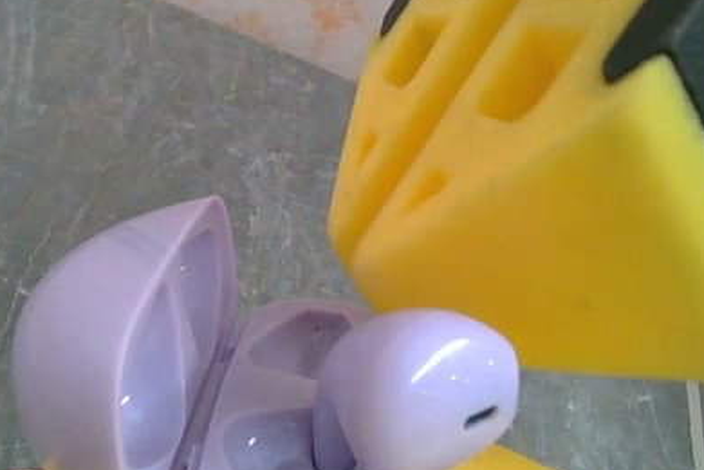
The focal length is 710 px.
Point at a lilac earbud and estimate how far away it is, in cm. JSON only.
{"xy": [417, 385], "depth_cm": 5.6}
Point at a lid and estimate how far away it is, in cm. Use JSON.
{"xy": [121, 331], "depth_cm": 5.8}
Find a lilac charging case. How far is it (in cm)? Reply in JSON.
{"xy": [157, 404], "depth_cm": 6.8}
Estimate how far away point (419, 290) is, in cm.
7.4
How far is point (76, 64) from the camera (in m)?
0.546
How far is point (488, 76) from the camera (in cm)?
7.2
